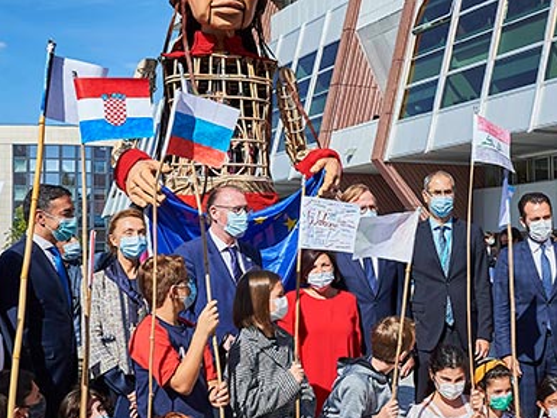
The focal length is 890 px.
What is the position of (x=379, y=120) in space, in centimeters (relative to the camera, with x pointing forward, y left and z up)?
(3024, -343, 297)

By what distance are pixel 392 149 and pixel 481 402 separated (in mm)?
24955

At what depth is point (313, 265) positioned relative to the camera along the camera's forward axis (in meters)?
5.44

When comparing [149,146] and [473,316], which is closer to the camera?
[473,316]

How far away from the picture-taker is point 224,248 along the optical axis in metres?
5.33

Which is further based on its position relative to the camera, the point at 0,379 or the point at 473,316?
the point at 473,316

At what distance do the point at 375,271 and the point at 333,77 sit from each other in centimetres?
2873

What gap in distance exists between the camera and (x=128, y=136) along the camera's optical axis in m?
4.35

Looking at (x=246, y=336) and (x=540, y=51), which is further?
(x=540, y=51)

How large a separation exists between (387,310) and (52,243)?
2.24 meters

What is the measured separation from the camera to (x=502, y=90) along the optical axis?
24.8 m

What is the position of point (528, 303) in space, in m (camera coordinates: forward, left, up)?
(6.09, -1.73, -0.65)

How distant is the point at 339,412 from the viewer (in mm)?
4661

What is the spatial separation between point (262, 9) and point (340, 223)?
3101 mm

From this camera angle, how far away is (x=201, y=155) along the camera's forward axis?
469 centimetres

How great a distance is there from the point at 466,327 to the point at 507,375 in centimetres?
106

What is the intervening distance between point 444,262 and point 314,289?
1.12 metres

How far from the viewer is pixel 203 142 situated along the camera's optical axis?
4.69 meters

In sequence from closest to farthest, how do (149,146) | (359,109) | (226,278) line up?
(226,278) < (149,146) < (359,109)

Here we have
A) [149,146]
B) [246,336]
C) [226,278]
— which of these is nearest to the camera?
[246,336]

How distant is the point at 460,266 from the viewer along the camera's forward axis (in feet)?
19.7

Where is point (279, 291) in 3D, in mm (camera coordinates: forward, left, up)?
(4318, -8, -402)

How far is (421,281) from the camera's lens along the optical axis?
607cm
